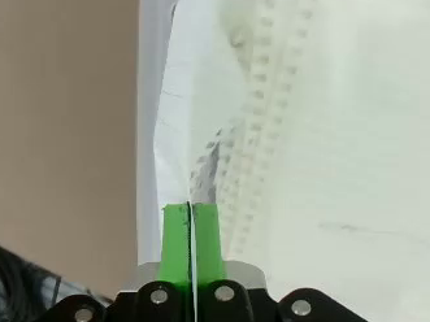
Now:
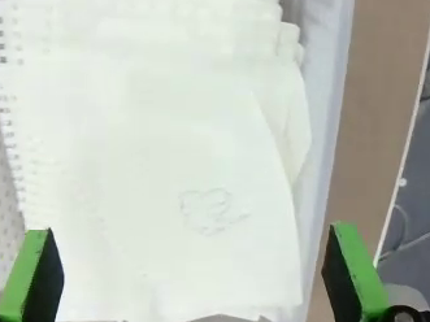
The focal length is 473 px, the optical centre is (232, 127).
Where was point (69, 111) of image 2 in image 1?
[329, 66]
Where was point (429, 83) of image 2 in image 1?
out of view
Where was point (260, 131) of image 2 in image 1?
out of view
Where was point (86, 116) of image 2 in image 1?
[352, 78]
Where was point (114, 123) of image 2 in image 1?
[391, 97]
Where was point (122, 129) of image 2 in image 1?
[400, 106]
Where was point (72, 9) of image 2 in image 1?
out of view
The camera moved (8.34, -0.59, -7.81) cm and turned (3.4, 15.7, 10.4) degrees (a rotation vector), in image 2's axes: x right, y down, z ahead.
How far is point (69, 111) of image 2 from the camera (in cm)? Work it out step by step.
Same point in image 1: (329, 66)
Lens distortion: too large to triangulate
Depth by eye ≈ 28.1 cm
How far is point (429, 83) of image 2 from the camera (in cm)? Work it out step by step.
Same point in image 1: out of view, so can't triangulate
Depth by eye ≈ 121.8 cm
